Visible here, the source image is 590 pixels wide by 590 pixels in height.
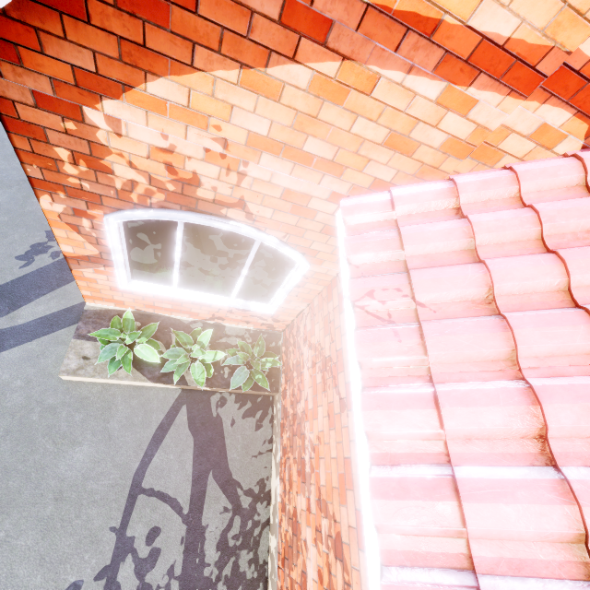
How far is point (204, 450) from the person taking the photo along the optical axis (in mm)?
4113

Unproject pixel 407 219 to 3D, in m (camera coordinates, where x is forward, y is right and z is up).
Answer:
(2.17, 0.82, 0.55)

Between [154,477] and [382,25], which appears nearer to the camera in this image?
[382,25]

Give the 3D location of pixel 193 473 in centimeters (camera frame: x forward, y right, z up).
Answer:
(395, -136, -239)

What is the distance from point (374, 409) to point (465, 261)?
1.13 meters

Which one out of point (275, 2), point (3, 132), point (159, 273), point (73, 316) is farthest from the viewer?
point (3, 132)

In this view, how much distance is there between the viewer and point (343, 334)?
310 centimetres

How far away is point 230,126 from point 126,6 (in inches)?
27.7

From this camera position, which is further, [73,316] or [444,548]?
[73,316]

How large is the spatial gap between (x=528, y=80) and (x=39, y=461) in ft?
18.5

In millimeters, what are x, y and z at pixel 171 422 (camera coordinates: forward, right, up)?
(4113, -1729, -1780)

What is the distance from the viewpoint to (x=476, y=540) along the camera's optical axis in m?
1.27

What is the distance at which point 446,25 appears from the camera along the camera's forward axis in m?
1.48

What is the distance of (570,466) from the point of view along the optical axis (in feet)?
4.28

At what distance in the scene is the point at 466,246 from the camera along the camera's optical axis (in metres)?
1.94

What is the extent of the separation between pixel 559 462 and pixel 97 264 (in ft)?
13.3

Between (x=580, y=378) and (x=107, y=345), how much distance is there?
4.50 meters

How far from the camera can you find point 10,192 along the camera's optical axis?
15.5 feet

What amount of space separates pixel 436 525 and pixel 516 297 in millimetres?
1266

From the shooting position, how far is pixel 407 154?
210cm

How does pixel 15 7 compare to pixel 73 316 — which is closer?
pixel 15 7

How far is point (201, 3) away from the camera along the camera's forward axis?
1409mm

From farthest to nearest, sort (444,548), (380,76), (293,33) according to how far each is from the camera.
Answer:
(380,76)
(293,33)
(444,548)
